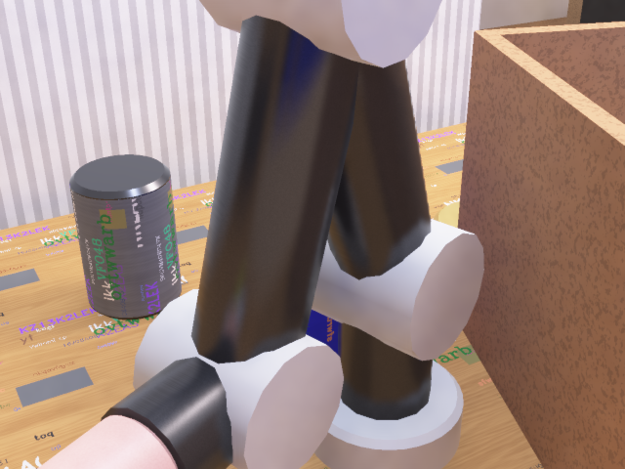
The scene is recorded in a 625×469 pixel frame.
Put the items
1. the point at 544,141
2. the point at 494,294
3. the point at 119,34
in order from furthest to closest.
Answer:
1. the point at 119,34
2. the point at 494,294
3. the point at 544,141

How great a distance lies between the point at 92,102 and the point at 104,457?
1.712 feet

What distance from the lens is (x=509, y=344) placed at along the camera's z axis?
0.547m

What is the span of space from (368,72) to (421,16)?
32 mm

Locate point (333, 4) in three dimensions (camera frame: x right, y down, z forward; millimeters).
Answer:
(8, -85, 313)

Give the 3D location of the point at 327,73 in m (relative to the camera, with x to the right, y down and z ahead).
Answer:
(0.006, -0.066, 0.348)

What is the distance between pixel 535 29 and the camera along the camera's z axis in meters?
0.555

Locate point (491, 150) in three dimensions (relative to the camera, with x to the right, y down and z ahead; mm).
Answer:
(115, -54, 544)

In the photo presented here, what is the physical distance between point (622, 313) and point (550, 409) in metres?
0.113

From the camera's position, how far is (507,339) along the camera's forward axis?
549 millimetres

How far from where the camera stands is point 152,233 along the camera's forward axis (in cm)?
62.3

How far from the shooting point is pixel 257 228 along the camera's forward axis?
375 millimetres

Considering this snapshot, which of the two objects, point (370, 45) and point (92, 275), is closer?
point (370, 45)

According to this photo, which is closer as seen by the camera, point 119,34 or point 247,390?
point 247,390

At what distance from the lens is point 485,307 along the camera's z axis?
58.3cm

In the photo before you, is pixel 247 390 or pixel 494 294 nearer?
pixel 247 390

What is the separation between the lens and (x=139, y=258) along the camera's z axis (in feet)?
2.051

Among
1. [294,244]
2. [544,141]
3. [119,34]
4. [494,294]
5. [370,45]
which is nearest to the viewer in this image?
[370,45]

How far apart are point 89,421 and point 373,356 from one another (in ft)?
0.662

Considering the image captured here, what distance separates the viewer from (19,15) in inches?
29.35

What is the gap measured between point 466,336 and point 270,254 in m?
0.291

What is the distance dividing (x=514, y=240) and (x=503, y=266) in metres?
0.027

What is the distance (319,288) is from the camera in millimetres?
469
